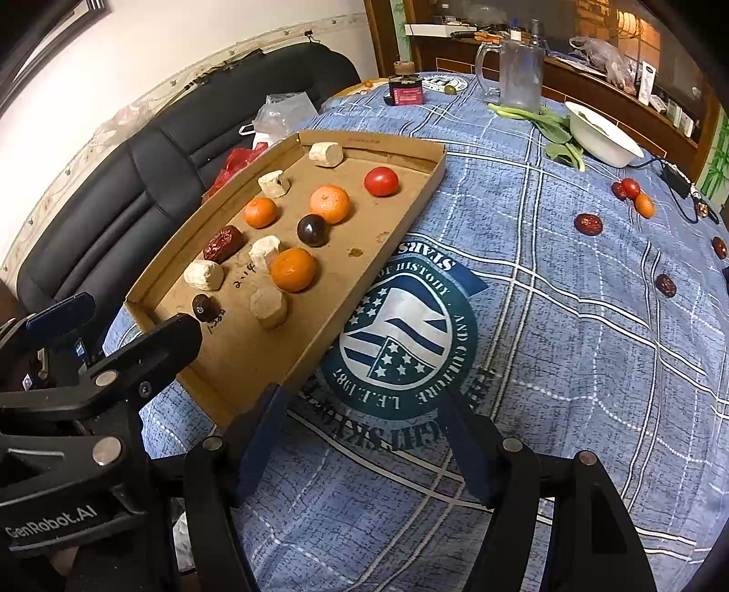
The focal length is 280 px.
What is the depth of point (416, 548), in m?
0.11
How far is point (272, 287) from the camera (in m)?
0.20
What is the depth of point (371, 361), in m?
0.17
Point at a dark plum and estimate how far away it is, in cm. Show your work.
Pixel: (312, 230)
Endpoints: (298, 223), (328, 238)
Size in the image = √((328 − 298)² + (238 − 223)²) = 34 px
Real size ≈ 2.8 cm
Depth = focal length × real size / size in the image = 280 × 2.8 / 34 = 23.1 cm
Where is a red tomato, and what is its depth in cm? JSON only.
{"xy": [382, 181], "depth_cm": 23.9}
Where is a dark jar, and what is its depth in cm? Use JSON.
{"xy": [404, 89], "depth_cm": 34.6}
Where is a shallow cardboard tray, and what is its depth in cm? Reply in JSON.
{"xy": [401, 219], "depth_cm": 19.4}
